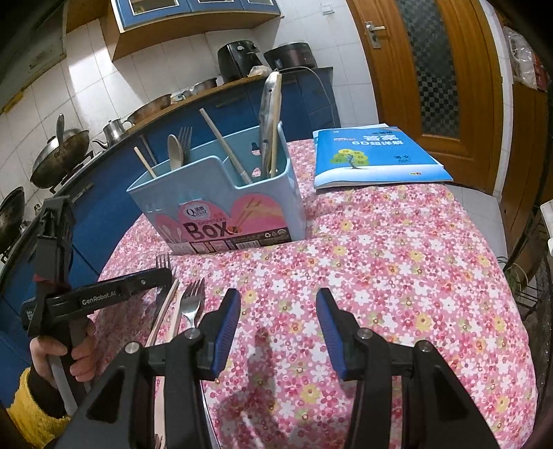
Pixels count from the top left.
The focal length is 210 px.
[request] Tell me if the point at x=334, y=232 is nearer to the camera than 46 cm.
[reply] Yes.
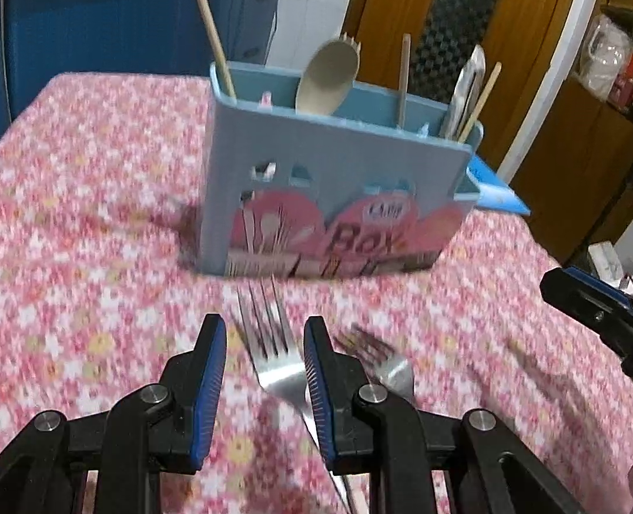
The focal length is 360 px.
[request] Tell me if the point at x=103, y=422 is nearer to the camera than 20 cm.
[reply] Yes.
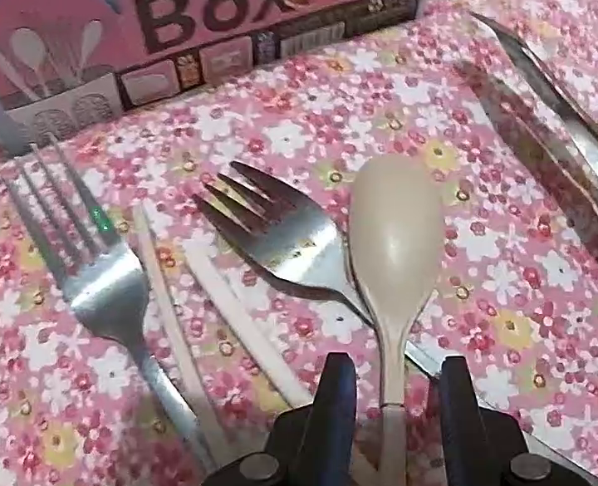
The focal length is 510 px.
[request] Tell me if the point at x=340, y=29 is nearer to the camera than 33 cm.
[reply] Yes.
